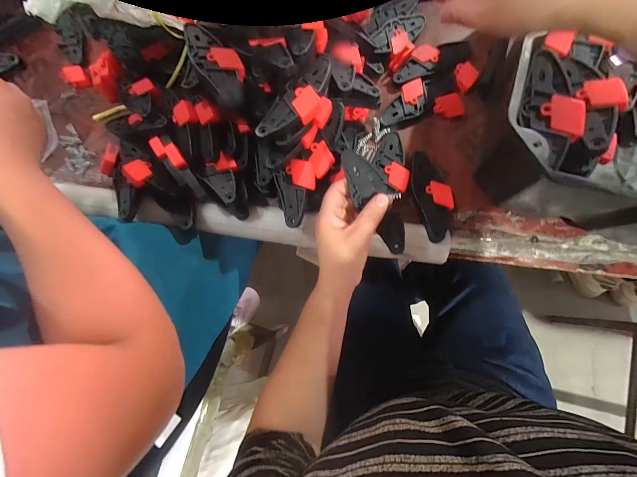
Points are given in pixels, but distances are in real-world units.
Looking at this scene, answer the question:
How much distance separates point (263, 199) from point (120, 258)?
18.7cm

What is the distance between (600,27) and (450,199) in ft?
0.698

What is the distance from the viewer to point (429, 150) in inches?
15.78

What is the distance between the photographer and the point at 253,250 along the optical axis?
45.8cm

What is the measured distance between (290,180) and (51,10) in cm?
34.0

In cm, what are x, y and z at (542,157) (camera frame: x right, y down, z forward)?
(18.5, -6.7, 23.4)

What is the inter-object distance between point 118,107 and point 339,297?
1.476 feet

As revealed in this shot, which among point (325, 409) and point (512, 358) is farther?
point (512, 358)

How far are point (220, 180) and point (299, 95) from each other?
0.142 m

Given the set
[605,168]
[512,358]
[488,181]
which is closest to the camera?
[488,181]

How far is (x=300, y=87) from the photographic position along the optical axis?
31.7cm

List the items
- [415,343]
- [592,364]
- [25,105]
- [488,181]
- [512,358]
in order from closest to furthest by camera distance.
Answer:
[25,105]
[488,181]
[512,358]
[415,343]
[592,364]

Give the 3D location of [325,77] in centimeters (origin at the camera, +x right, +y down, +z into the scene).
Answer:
(0.8, -18.2, 32.0)

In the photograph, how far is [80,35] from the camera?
18.06 inches

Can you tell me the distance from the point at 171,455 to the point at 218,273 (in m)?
0.262

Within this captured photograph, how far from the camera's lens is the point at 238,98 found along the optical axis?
0.334 metres

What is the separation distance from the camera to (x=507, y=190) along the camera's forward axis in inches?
12.26

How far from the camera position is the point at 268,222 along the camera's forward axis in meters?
0.375

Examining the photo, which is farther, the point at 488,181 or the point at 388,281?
the point at 388,281

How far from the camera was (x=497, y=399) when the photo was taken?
0.266m

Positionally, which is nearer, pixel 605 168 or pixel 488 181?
pixel 488 181

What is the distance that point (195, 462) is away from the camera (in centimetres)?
40.7

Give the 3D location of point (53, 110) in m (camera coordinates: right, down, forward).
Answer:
(-0.404, -0.195, 0.430)
